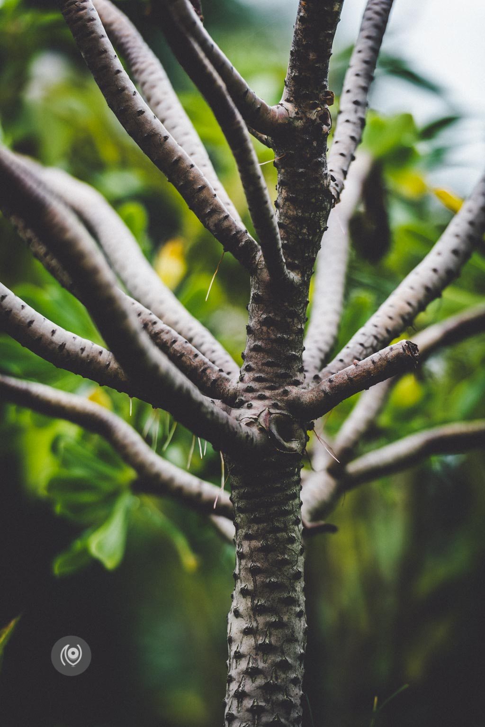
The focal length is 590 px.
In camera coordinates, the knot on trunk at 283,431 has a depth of 11.8 inches.
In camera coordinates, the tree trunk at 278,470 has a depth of 11.6 inches.
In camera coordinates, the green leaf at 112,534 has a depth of 19.7 inches.
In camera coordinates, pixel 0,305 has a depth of 10.4 inches.
